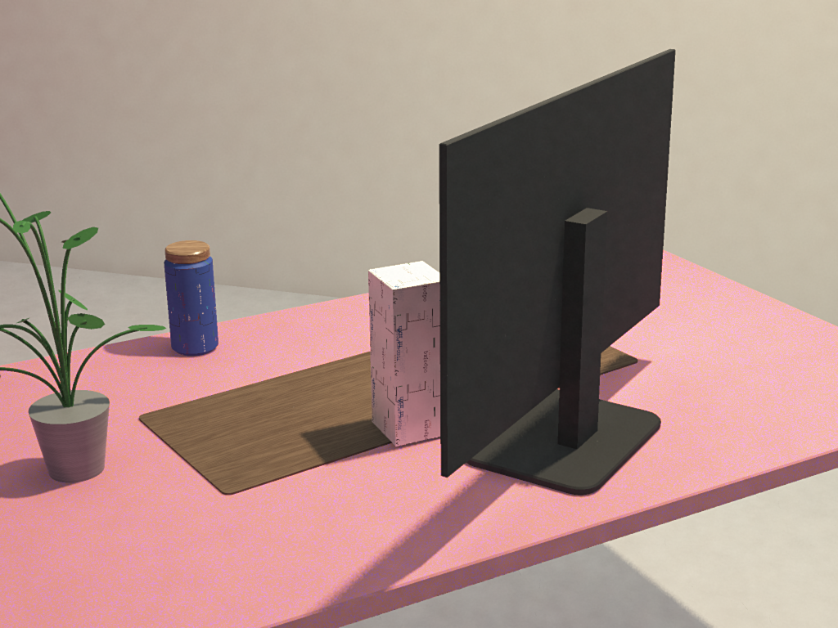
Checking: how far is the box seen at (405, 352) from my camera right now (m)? 1.47 meters
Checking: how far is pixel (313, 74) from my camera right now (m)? 4.00 meters
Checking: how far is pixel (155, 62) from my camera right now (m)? 4.16 meters
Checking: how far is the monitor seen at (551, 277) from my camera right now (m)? 1.39 meters
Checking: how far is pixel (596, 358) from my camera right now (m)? 1.48 meters
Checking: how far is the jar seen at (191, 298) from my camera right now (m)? 1.73 meters
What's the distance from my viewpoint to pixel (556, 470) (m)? 1.43 meters
